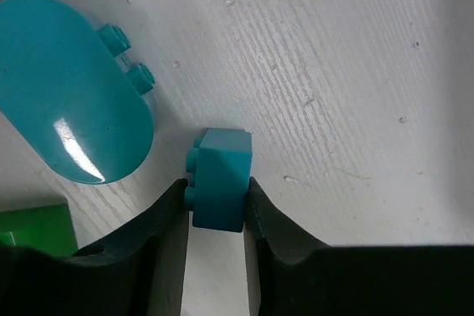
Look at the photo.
I'm about to grab the teal lego at (219, 163). How wide is it? [meters] Answer in JSON.
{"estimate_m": 0.023}
Sanity check: how long is the teal lego at (219, 163) really? [meters] Answer in JSON.
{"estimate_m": 0.041}
How much distance lies between the green lego at (43, 229) and the teal lego at (219, 163), point to point? [meters] Answer in JSON.
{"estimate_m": 0.078}
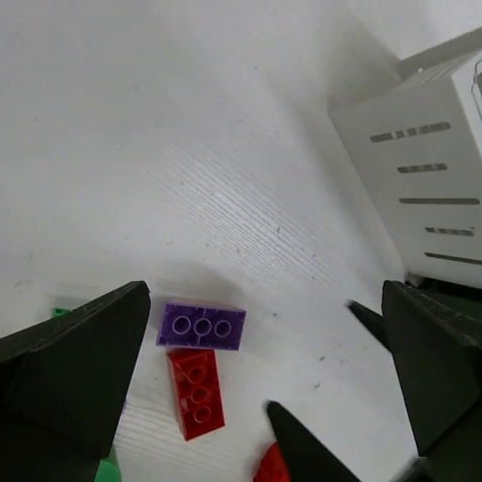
I'm about to grab the red lego at (198, 392). How wide is it? [meters] Answer in JSON.
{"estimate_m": 0.032}
Sanity check: how long is the red lego at (198, 392) really? [meters] Answer in JSON.
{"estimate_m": 0.067}
How much distance lies between the red lego at (198, 392) and the purple block at (189, 325), point to point? [meters] Answer in JSON.
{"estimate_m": 0.054}
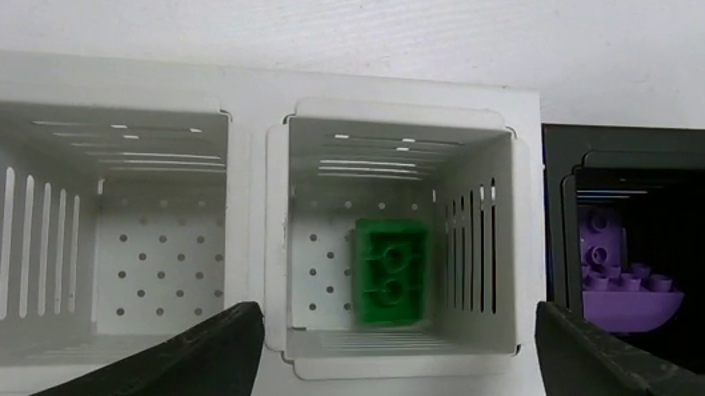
I'm about to grab the green brick. How wide is it? [meters] Answer in JSON.
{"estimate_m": 0.034}
Sanity check: how long is the green brick really? [meters] Answer in JSON.
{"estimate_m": 0.050}
